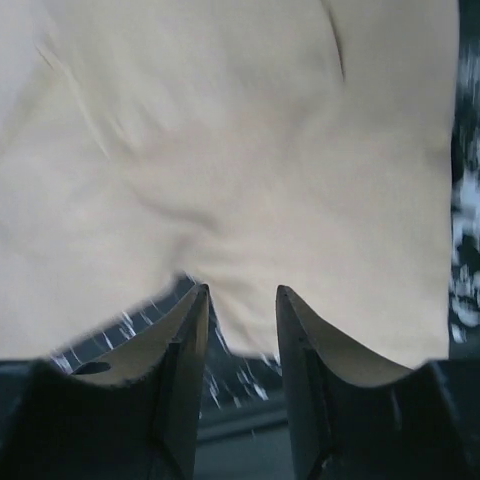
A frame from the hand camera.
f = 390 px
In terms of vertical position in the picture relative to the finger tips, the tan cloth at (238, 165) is further up.
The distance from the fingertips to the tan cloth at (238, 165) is 14 centimetres.
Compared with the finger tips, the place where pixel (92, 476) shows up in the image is lower.
